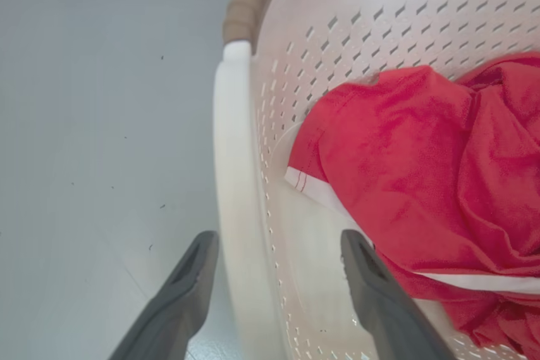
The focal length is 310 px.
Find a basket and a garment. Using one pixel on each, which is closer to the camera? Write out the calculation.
Basket: pixel (327, 29), depth ~ 15.2 cm
Garment: pixel (501, 178), depth ~ 19.2 cm
Compare the depths: 15.2 < 19.2
Closer: basket
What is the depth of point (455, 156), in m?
0.211
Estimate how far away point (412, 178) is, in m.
0.212
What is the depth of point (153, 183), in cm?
22.5
